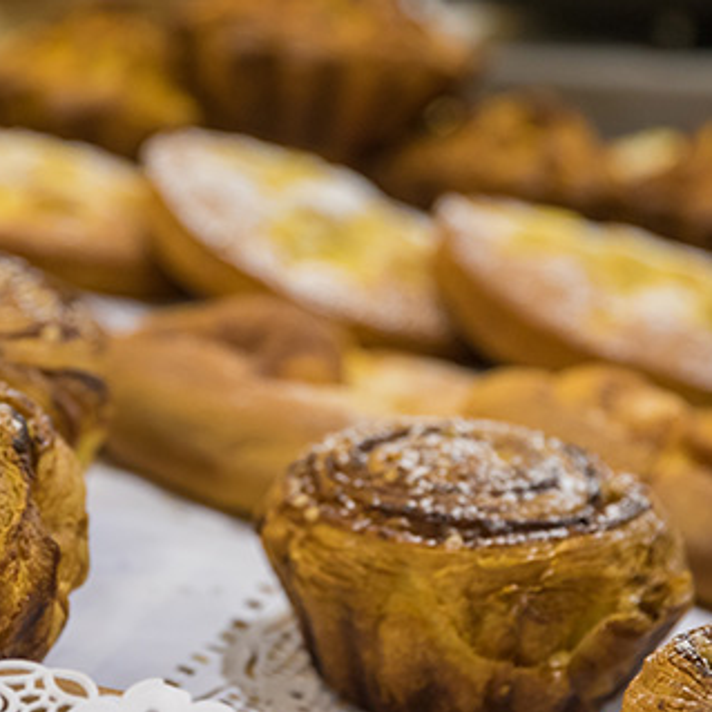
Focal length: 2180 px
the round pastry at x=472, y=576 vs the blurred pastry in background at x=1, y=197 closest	The round pastry.
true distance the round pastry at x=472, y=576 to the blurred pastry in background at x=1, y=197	0.295 m.
